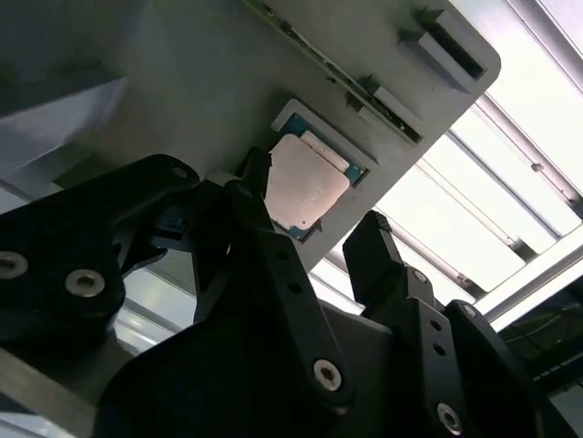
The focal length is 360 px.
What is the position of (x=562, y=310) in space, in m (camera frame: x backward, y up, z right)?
(-1.266, -0.335, 0.967)

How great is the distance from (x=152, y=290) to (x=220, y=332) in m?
0.19

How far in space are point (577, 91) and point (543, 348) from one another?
61.37 inches

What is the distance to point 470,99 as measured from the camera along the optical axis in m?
0.18

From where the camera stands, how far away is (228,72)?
17.1cm

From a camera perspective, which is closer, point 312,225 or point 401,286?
point 401,286

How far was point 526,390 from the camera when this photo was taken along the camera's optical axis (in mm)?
88

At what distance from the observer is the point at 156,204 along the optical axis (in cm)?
9.7

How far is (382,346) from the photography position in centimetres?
8.8

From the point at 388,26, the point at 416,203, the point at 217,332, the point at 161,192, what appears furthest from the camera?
the point at 416,203

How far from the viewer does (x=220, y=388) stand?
0.06 m

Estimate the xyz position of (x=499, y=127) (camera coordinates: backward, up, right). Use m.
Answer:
(-0.191, 0.047, 0.112)

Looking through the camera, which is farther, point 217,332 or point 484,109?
point 484,109

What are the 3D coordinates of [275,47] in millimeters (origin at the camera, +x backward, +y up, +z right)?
(-166, 78, -7)

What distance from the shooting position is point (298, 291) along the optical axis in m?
0.08

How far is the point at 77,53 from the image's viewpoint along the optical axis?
0.17 metres

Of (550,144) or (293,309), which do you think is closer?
(293,309)

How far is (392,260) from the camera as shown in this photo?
0.418 feet

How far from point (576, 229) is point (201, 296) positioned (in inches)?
9.14

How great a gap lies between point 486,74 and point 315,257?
0.13m

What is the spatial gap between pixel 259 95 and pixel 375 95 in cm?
5.7

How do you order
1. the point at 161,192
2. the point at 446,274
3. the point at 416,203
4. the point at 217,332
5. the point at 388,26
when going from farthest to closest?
the point at 446,274 → the point at 416,203 → the point at 388,26 → the point at 161,192 → the point at 217,332

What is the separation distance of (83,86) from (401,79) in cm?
14.0
